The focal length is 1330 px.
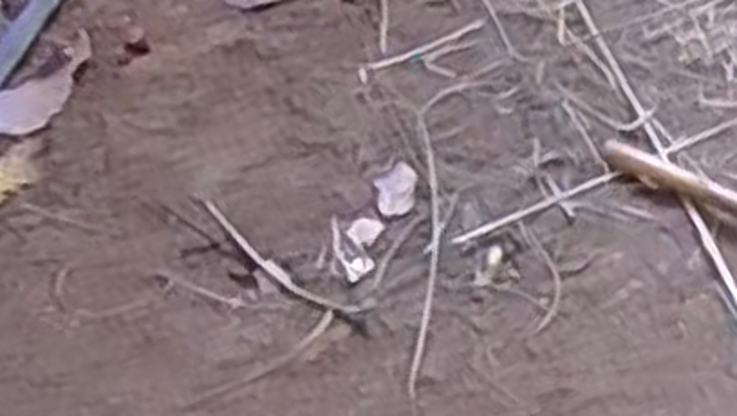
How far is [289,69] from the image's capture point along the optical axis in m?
1.497

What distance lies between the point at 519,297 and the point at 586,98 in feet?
1.003

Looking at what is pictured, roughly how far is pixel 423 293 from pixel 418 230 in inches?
3.14

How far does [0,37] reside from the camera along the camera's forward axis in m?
1.489

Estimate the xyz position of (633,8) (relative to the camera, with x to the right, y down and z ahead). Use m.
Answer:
(0.311, -0.235, 1.540)

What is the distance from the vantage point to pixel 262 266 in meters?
1.256

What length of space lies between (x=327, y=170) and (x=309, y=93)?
0.447 ft

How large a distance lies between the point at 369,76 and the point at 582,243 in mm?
339

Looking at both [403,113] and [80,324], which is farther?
[403,113]

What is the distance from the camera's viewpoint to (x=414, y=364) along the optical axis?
1163 mm

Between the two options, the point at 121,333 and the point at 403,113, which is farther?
the point at 403,113

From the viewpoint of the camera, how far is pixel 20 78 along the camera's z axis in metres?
1.420

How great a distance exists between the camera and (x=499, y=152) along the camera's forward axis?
1373 mm

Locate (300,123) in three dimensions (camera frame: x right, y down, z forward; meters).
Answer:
(-0.070, -0.088, 1.403)

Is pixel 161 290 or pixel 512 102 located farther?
pixel 512 102

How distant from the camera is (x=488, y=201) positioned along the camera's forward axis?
4.295 feet

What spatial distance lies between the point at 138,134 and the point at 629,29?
562 mm

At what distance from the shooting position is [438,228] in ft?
4.171

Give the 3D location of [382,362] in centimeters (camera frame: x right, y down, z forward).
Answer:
(1.3, 13.4, 116.8)

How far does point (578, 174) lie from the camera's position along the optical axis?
1.331 meters

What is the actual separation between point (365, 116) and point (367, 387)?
0.358 metres
